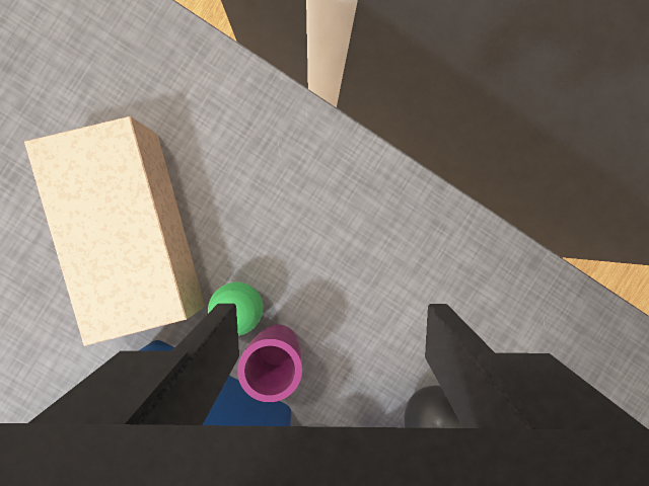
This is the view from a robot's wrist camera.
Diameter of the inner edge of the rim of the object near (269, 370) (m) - 0.036 metres
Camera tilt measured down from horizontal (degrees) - 87°
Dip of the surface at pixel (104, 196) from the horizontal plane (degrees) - 0°
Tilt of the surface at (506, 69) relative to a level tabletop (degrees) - 90°
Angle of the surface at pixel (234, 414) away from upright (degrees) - 0°
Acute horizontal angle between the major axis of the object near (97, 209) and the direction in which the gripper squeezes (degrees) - 76°
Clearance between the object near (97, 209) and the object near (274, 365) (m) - 0.049 metres
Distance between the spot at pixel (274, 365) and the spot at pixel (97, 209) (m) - 0.182 metres
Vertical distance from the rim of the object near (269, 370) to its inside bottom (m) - 0.043 metres
